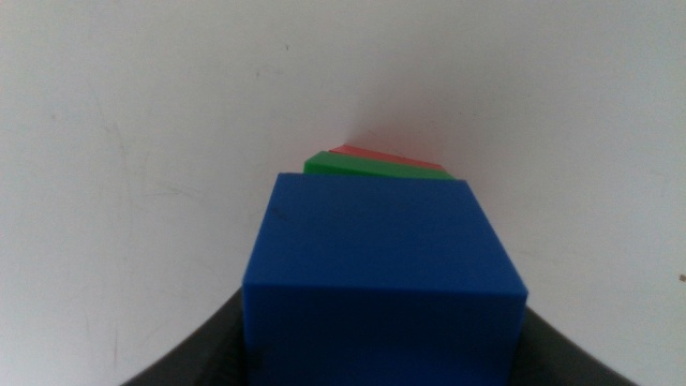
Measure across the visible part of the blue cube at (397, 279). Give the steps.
Physical span ~ 5.0 cm
Endpoints: (243, 279), (520, 279)
Span in the image = 520 - 243 = 277 px
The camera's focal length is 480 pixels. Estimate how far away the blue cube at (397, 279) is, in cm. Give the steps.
Distance from the camera = focal length * physical span / span in the image = 480 * 5.0 / 277 = 8.7 cm
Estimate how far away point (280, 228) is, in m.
0.096
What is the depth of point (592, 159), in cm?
23.0
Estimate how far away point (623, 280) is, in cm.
24.2
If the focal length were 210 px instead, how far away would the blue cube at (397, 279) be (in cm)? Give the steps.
Distance from the camera = focal length * physical span / span in the image = 210 * 5.0 / 277 = 3.8 cm
